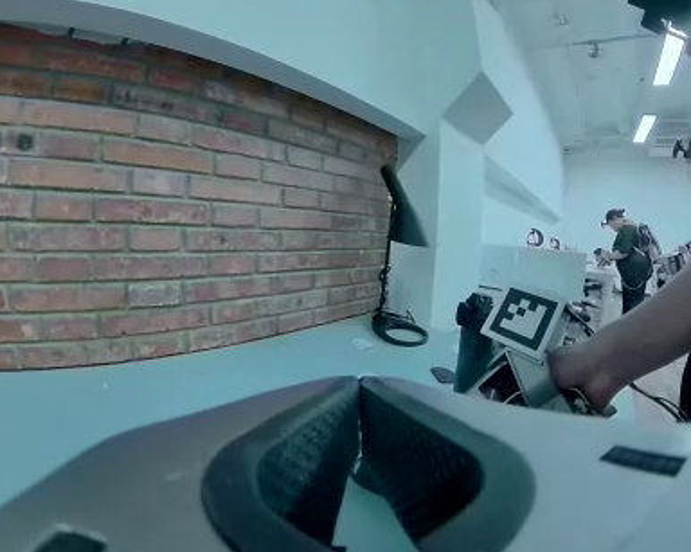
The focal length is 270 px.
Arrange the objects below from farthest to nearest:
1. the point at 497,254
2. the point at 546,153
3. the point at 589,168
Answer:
the point at 589,168
the point at 546,153
the point at 497,254

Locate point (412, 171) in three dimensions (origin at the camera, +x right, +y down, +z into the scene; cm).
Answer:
(24.0, -37.0, 90.5)

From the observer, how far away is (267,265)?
682 mm

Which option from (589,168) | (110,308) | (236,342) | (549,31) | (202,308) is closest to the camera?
(110,308)

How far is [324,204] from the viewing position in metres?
0.771

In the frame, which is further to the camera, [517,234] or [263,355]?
[517,234]

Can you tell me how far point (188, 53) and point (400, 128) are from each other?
2.146ft

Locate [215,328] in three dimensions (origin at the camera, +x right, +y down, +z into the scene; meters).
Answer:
(-0.306, 0.127, 0.614)

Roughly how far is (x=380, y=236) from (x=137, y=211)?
73.8 centimetres

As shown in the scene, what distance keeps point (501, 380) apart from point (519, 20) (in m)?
2.987

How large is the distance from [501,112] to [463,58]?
1.028 feet

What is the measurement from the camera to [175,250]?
52.7 centimetres

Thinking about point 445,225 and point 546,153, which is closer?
point 445,225

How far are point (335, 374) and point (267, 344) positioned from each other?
0.709ft

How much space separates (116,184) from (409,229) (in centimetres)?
69.2

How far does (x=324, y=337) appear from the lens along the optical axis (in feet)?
2.480

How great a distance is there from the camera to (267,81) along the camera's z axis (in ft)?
1.886

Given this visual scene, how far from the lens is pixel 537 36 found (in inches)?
64.39

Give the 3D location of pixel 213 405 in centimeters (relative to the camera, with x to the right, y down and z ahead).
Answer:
(-21.9, 21.9, 41.9)

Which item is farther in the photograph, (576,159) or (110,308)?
(576,159)

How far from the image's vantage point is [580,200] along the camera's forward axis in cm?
398.8

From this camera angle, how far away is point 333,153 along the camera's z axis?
76.0 centimetres

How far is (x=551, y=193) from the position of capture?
9.087 feet
